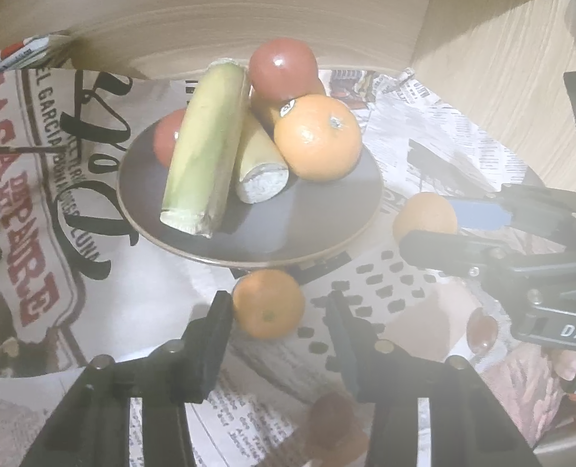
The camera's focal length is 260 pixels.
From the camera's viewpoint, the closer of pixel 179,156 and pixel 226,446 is pixel 226,446.
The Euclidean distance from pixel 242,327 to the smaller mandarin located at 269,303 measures 2 cm.
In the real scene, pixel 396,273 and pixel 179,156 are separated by 14 cm, point to point.
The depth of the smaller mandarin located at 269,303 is 11 cm.
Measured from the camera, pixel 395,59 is 34 cm away.
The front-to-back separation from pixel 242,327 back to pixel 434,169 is 13 cm.
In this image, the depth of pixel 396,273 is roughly 15 cm.
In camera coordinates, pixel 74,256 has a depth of 13 cm.
